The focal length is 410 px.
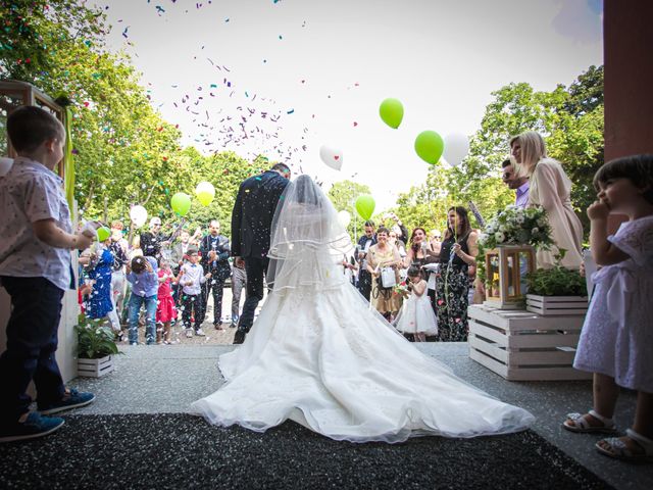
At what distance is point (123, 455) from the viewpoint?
78.2 inches

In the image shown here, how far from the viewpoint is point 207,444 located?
6.89ft

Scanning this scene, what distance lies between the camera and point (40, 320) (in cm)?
226

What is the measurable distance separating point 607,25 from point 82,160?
46.7ft

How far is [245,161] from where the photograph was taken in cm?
1591

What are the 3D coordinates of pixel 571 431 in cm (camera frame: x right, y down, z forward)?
(135, 102, 225)

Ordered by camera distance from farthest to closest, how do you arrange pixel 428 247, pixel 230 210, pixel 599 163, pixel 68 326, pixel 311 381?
pixel 230 210
pixel 599 163
pixel 428 247
pixel 68 326
pixel 311 381

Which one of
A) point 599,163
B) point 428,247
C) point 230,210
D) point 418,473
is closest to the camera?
point 418,473

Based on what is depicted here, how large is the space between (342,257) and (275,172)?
1.60m

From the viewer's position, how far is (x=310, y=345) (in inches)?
121

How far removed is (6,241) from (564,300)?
3.67 m

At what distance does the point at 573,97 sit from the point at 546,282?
22.8 metres

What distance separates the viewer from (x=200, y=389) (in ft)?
9.95

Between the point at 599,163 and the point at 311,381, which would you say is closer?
the point at 311,381

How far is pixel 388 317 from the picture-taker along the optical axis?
6.65 meters

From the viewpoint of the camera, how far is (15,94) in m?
2.98

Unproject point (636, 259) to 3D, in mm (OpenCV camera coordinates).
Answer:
(1477, 71, 1959)

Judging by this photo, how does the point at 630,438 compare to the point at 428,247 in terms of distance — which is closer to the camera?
the point at 630,438

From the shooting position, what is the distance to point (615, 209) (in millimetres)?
2082

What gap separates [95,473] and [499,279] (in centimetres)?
310

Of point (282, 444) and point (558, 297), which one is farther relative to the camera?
point (558, 297)

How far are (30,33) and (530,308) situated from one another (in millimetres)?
8725

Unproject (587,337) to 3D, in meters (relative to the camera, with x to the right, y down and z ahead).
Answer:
(1.40, 0.49, 2.20)
